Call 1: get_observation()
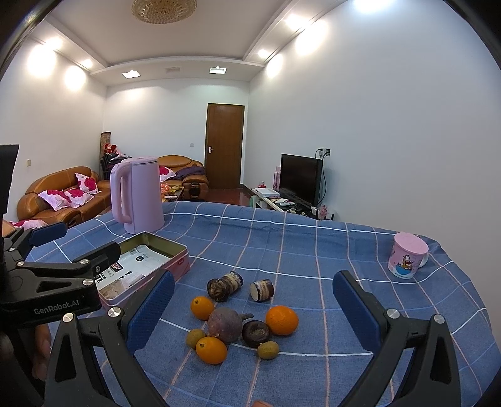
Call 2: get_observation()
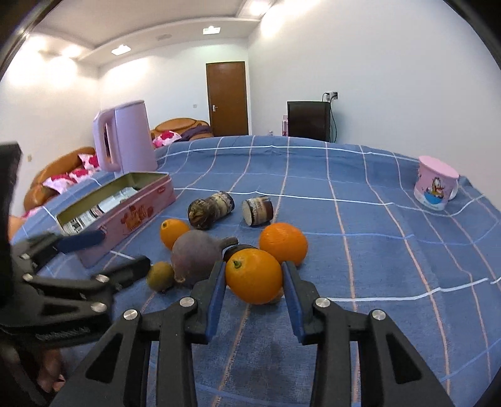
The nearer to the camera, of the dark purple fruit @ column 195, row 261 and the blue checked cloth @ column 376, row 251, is the dark purple fruit.
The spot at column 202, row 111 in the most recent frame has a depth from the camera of 3723 mm.
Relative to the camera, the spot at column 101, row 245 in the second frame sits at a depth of 190 mm.
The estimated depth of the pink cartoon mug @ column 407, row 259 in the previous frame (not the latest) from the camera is 327 mm.
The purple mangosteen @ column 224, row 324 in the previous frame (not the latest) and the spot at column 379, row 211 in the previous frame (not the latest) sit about 1319 mm from each other.
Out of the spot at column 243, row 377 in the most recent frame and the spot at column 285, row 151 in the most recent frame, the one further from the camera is the spot at column 285, row 151 in the most recent frame.
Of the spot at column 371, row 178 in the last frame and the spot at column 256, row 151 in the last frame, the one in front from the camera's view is the spot at column 371, row 178 in the last frame.
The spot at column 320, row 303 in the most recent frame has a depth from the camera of 71 mm.
